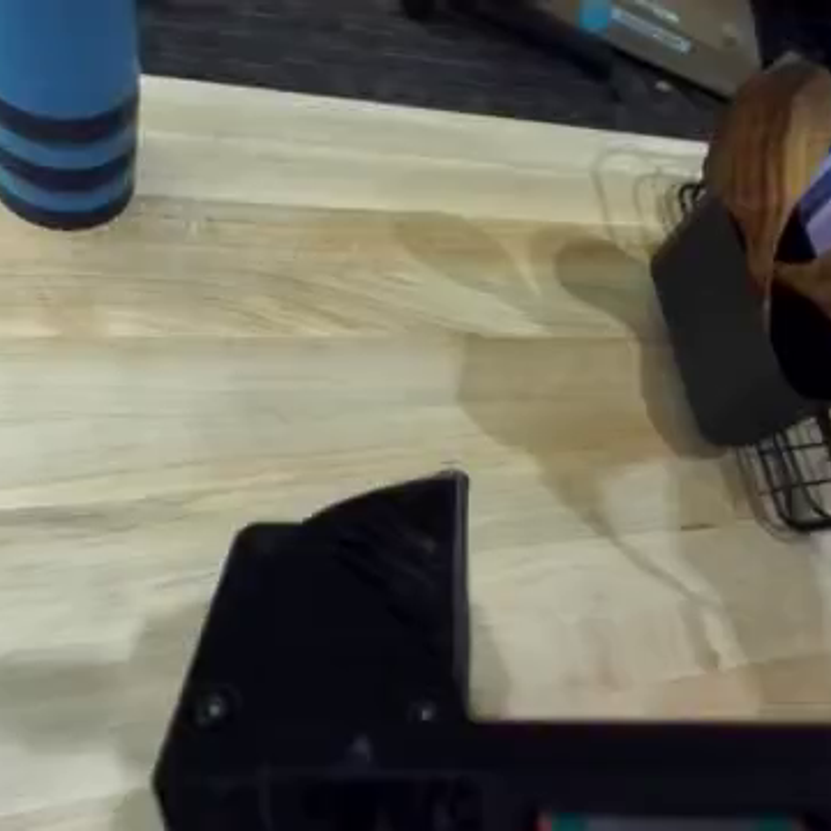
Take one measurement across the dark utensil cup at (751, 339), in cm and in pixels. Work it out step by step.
True size ~ 14.3 cm
Edge pixels: (691, 211), (791, 424)
Apparent size = sqrt((791 - 691)**2 + (424 - 211)**2) = 235 px
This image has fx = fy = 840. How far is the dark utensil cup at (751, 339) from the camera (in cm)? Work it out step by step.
Depth = focal length * true size / apparent size = 840 * 14.3 / 235 = 51.1 cm
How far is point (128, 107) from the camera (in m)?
0.41
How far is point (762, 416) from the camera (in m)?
0.49
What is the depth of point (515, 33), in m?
1.96
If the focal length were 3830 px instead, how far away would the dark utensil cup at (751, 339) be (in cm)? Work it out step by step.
Depth = focal length * true size / apparent size = 3830 * 14.3 / 235 = 233.1 cm
